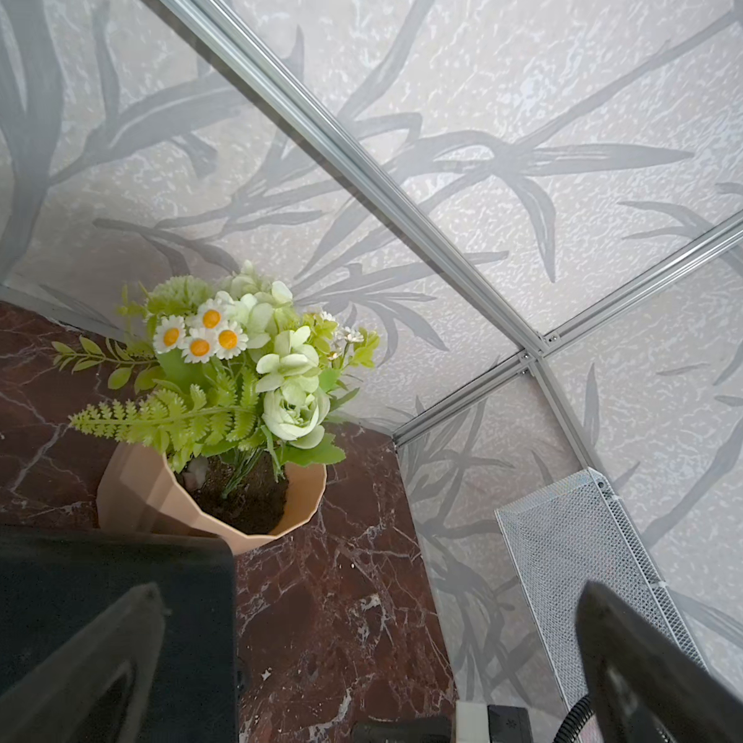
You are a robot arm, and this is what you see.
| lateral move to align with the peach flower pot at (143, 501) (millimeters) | 195 left |
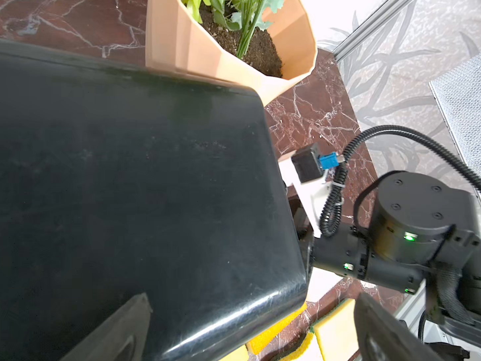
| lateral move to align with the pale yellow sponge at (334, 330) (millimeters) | 147 right |
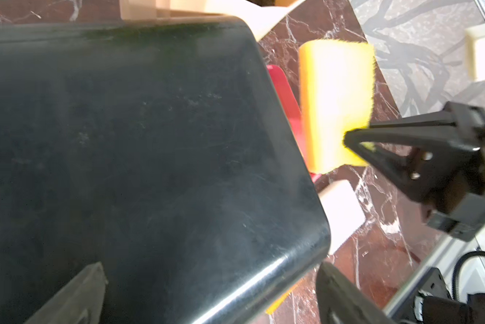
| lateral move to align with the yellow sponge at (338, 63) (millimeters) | 122 right |
